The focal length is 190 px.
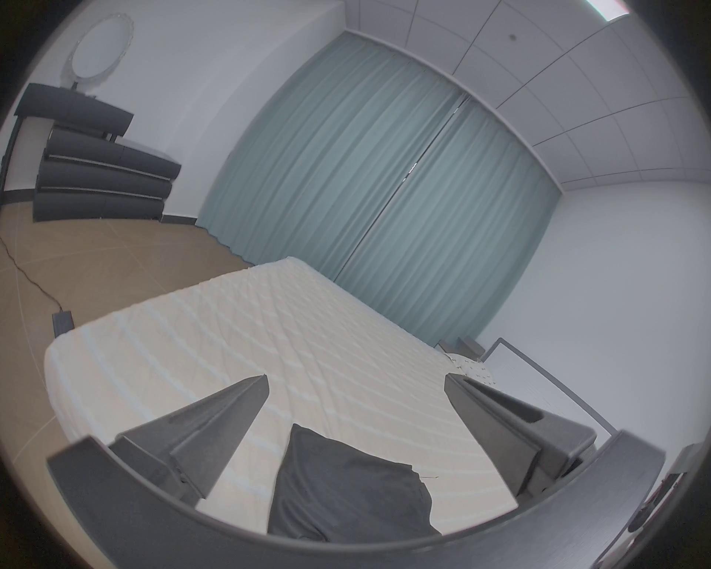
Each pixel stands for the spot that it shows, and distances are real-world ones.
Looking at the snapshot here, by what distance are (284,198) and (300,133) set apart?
2.202ft

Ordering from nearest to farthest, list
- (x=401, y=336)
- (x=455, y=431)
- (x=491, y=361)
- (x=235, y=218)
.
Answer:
(x=455, y=431), (x=401, y=336), (x=491, y=361), (x=235, y=218)

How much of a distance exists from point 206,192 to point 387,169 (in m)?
1.875

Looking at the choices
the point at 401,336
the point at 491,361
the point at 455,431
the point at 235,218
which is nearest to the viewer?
the point at 455,431

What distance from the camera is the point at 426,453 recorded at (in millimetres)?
419

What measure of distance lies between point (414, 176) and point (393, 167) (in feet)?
0.704

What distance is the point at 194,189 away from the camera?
4.712 ft

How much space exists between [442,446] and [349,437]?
0.371 meters

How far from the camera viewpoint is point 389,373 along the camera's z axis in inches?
29.42

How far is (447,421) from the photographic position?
0.641 meters

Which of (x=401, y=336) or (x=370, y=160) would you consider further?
(x=370, y=160)

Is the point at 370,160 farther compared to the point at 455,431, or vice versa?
the point at 370,160

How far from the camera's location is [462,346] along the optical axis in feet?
6.375

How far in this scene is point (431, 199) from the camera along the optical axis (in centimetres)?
164.7

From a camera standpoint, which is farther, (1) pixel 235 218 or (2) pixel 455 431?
(1) pixel 235 218

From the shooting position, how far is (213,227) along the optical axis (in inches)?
68.32

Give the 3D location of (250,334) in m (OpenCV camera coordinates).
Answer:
(-0.272, 0.131, 0.464)

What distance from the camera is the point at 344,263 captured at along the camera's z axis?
70.66 inches

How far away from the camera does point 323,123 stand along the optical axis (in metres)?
1.503

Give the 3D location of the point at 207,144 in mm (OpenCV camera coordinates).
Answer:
(-1334, -1283, 1240)

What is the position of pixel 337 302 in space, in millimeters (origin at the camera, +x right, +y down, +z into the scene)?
(-97, 104, 1159)

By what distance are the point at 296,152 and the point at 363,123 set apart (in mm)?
703

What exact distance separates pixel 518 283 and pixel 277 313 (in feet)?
7.925
